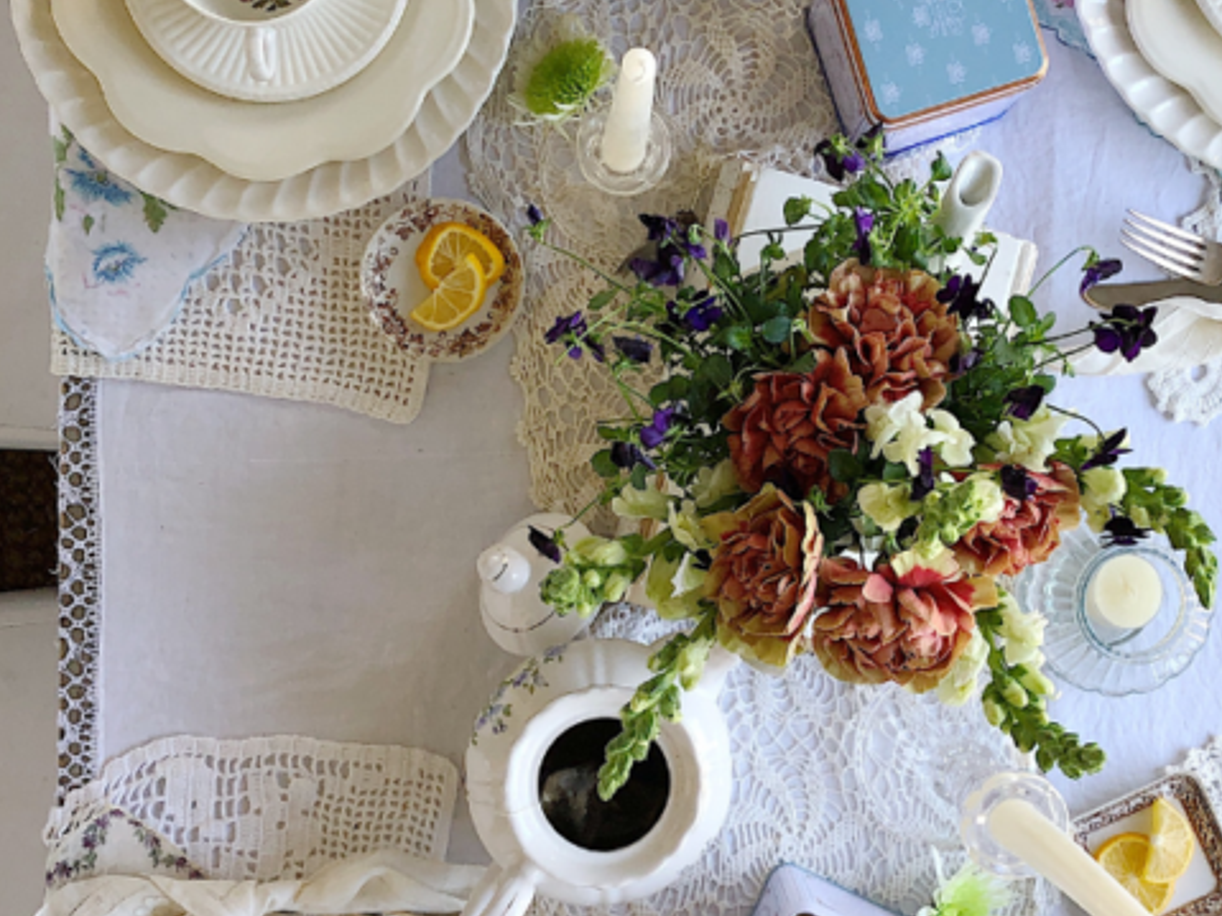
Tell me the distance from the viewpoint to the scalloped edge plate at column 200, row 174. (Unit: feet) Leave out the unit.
4.6

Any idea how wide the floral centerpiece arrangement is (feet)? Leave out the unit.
1.0

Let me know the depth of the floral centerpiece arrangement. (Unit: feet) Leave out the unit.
3.7

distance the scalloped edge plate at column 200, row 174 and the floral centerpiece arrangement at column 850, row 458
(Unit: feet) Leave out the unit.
1.5

